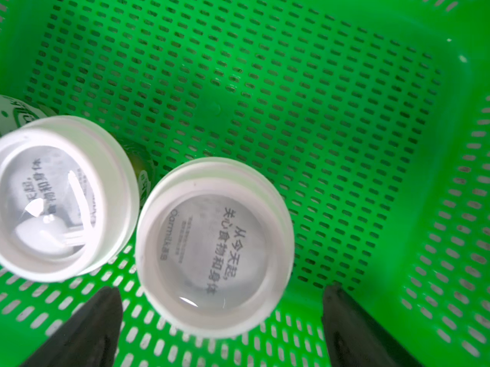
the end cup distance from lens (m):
0.115
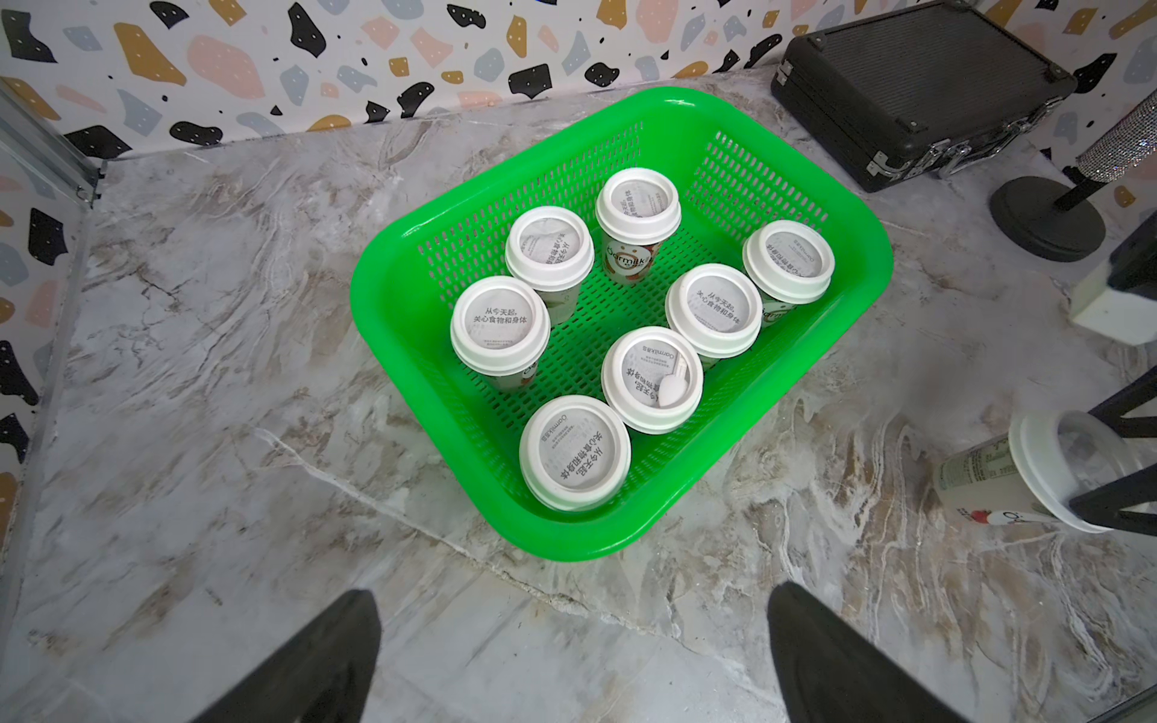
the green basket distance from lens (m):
0.381
